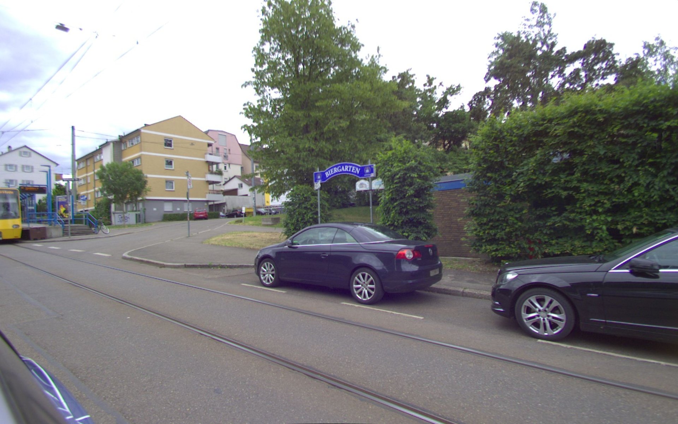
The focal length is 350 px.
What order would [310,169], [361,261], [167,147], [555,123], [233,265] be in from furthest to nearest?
[167,147]
[310,169]
[233,265]
[555,123]
[361,261]

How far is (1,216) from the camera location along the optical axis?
2097 centimetres

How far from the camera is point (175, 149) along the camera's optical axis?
156ft

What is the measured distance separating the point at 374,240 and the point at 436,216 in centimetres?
451

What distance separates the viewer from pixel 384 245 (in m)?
5.98

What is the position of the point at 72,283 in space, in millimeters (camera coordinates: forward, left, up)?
(8419, 6252, -1688)

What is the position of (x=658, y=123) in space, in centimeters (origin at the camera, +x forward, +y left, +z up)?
(645, -594, 156)

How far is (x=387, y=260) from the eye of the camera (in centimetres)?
589

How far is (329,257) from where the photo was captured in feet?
21.8

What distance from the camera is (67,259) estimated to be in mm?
13755

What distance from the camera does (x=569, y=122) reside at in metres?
7.32

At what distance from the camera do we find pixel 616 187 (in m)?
6.99

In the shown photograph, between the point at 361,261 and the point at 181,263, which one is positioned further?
the point at 181,263

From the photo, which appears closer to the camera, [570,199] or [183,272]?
[570,199]

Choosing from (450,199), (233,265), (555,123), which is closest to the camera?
(555,123)

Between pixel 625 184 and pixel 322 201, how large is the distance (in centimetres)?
855

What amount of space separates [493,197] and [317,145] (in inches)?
293

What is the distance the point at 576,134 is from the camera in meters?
7.59

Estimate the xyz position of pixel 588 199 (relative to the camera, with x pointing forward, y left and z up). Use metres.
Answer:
(7.32, -5.29, 0.23)

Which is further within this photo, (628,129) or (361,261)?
(628,129)

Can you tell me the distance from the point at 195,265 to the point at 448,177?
28.5ft

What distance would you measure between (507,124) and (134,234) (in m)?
26.8

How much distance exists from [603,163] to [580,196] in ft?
3.51
